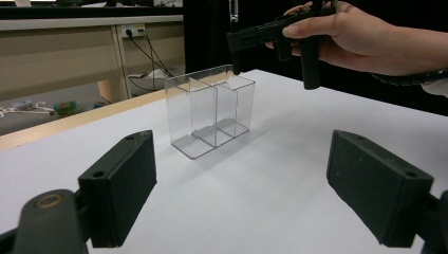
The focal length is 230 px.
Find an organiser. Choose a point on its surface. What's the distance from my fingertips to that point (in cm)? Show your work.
Where the fingertips would meet: pixel (243, 142), depth ≈ 11.4 cm
Organiser: pixel (211, 108), depth ≈ 30.5 cm
Ahead = object depth - fingertip depth = 30.5 - 11.4 = 19.1 cm
Right of the fingertips ≈ -2.6 cm
Down from the fingertips ≈ -3.2 cm
Distance = sqrt(ahead^2 + right^2 + down^2) = sqrt(19.1^2 + (-2.6)^2 + (-3.2)^2) = 19.5 cm
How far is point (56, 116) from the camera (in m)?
1.819
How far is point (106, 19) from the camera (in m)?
1.433
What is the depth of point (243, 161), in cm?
32.6
